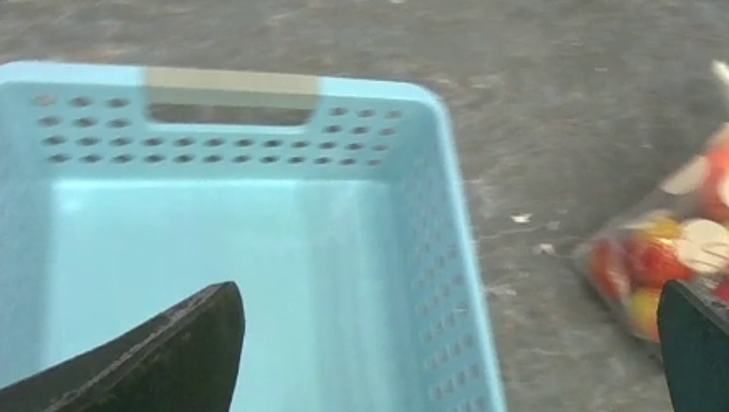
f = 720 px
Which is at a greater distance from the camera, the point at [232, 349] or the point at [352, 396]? The point at [352, 396].
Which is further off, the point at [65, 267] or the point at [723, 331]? The point at [65, 267].
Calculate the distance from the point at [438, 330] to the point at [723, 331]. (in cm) 25.8 centimeters.
